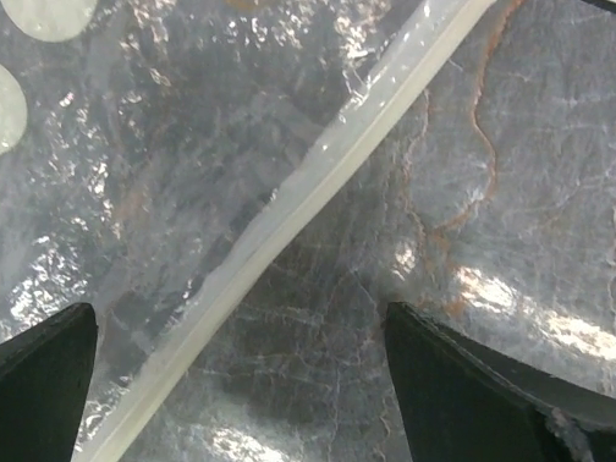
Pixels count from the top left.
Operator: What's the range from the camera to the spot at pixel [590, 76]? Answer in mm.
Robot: Looks like 154 mm.
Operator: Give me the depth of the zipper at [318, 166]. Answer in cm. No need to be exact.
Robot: About 16 cm.
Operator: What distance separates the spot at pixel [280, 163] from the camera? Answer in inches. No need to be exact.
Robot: The spot at pixel [280, 163] sits about 6 in away.
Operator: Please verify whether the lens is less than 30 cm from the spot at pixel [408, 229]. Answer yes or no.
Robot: Yes
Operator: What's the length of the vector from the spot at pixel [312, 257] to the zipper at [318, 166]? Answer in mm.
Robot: 27 mm
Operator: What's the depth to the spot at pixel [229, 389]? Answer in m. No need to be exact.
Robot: Around 0.16 m.
